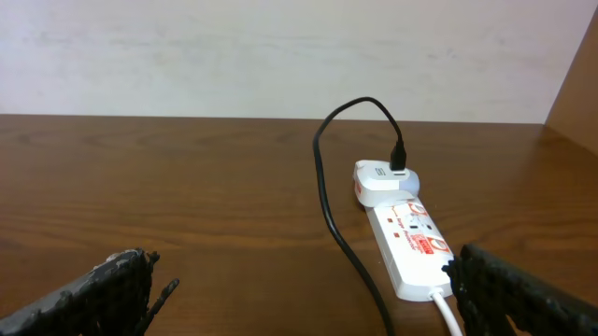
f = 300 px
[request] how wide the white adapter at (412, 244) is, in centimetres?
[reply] 6.2 centimetres
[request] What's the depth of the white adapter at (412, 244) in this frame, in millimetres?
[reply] 291 millimetres
